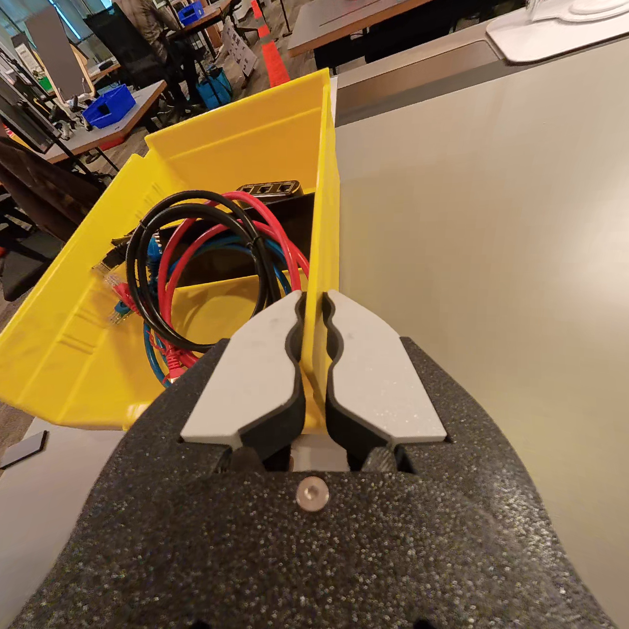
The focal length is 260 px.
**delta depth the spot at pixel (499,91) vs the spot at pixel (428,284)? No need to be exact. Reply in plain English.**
Approximately 10 cm.

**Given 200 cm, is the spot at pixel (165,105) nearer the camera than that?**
no

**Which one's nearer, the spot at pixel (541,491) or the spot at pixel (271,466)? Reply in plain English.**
Closer: the spot at pixel (541,491)

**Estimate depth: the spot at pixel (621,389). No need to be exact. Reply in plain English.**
15 cm or so.

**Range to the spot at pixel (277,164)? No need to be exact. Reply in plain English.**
Somewhere near 30 cm.

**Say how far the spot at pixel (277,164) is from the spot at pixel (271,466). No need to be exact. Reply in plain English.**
About 30 cm.

